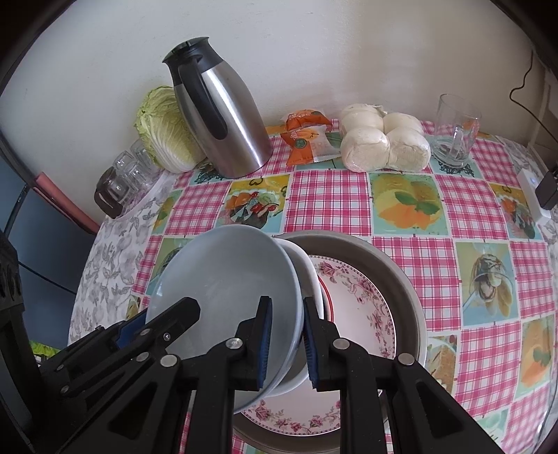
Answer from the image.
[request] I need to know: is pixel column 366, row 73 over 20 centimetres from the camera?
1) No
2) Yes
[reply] 2
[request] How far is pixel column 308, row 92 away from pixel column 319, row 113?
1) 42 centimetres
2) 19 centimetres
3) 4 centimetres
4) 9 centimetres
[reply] 4
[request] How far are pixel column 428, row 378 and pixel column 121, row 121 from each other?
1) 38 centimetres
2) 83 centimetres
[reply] 2
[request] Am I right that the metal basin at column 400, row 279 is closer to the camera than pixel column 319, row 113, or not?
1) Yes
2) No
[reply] 1
